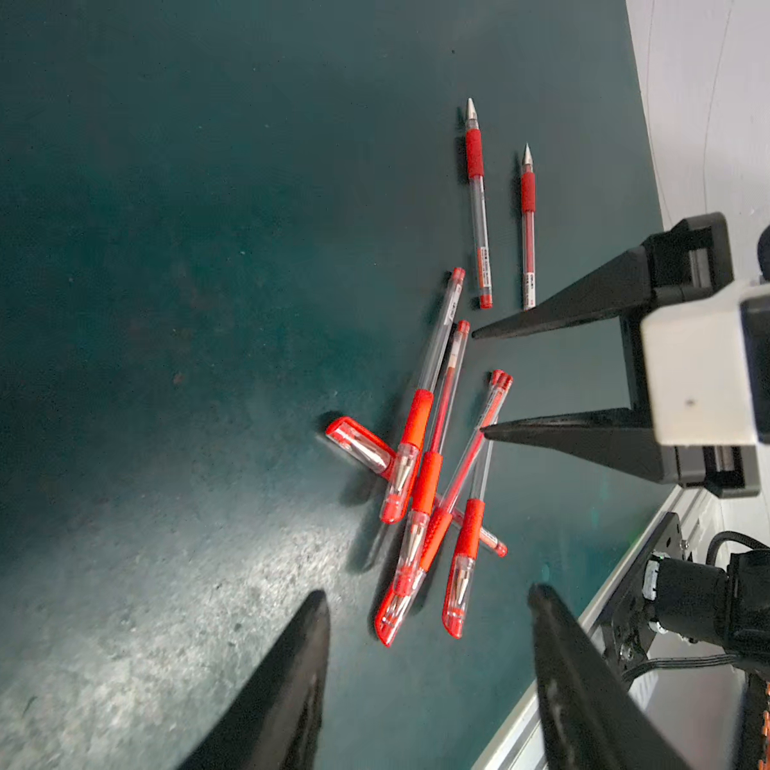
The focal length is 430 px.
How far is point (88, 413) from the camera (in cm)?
14.2
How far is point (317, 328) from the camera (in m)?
0.20
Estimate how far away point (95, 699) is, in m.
0.14
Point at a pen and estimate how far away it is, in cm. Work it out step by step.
Position in the image: (472, 116)
Edges: (470, 99), (486, 308)
Apparent size = √((486 - 470)² + (308 - 99)²) = 210 px
Physical size ≈ 13.5 cm
Depth = focal length × physical size / apparent size = 430 × 13.5 / 210 = 27.6 cm
